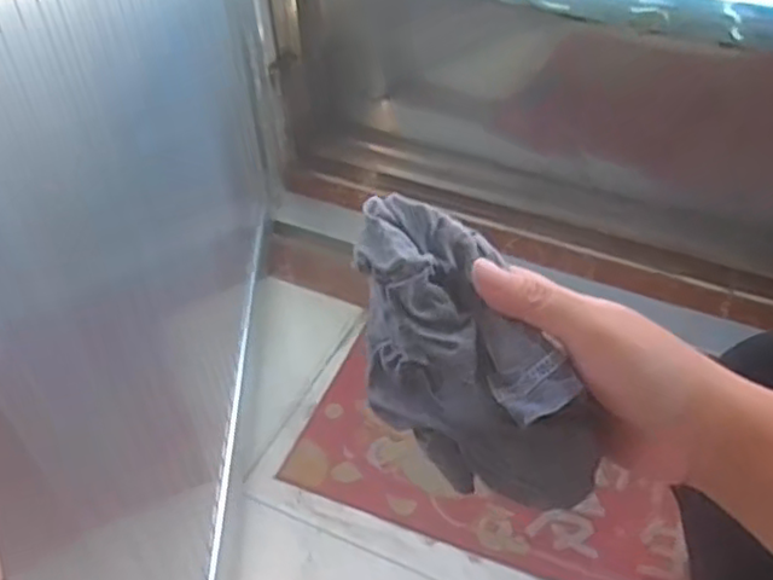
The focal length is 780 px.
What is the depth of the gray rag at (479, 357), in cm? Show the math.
Endpoints: (369, 198), (568, 509)
Physical span ~ 17.0 cm
Apparent span = sqrt((568 - 369)**2 + (509 - 198)**2) = 369 px
Distance = focal length * physical span / apparent span = 780 * 17.0 / 369 = 35.9 cm
